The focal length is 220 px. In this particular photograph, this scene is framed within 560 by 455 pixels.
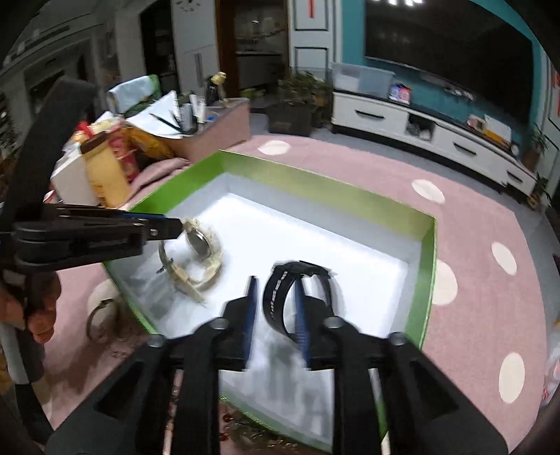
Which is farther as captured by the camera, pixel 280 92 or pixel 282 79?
pixel 282 79

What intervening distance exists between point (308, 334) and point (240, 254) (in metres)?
0.168

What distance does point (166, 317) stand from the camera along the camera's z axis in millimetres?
178

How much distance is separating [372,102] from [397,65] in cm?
51.8

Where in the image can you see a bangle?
(102,315)

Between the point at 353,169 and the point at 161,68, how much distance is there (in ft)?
13.527

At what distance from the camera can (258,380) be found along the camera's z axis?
0.140 meters

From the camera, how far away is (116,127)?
316 millimetres

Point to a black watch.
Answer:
[273,301]

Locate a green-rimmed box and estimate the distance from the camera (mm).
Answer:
(315, 182), 223 mm

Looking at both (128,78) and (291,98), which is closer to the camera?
(291,98)

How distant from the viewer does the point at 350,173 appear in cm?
35.9

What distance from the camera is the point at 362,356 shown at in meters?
0.059

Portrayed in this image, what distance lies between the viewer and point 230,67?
2.052 metres

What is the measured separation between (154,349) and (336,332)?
0.069 metres

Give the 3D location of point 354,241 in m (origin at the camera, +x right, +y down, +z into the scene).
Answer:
(0.090, 0.017, 0.240)

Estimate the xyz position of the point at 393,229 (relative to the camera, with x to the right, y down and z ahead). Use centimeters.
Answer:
(12.0, 0.2, 20.0)

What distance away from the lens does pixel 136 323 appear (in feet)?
0.564

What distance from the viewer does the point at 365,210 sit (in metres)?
0.207

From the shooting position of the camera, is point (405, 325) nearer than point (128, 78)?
Yes
